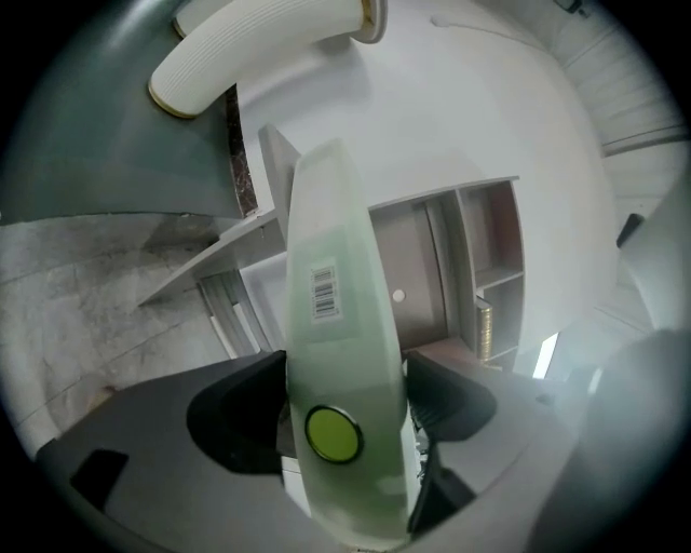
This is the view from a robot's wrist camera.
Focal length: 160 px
Which sits further from the lens, the spot at (416,240) or the spot at (265,267)?
a. the spot at (265,267)
b. the spot at (416,240)
Answer: a
distance from the spot at (265,267) to the spot at (388,250)?
a. 2369 millimeters
b. 223 millimeters
c. 1077 millimeters
d. 490 millimeters
Answer: d
Could you estimate how far the spot at (430,146) is from the camera?
a. 880 millimeters
b. 462 millimeters
Answer: b
Compared to the spot at (478,189), how much farther from the lens is the spot at (228,220)?
a. 160 millimeters
b. 231 millimeters
c. 111 millimeters
d. 334 millimeters
Answer: c
The spot at (388,250) is how far from the camera?
a. 383 millimeters
b. 1199 millimeters
c. 560 millimeters
d. 820 millimeters
Answer: c
What is the direct line distance between the spot at (228,220) and the spot at (478,189)?
a. 437 millimeters
b. 204 millimeters
c. 934 millimeters
d. 96 millimeters
Answer: c
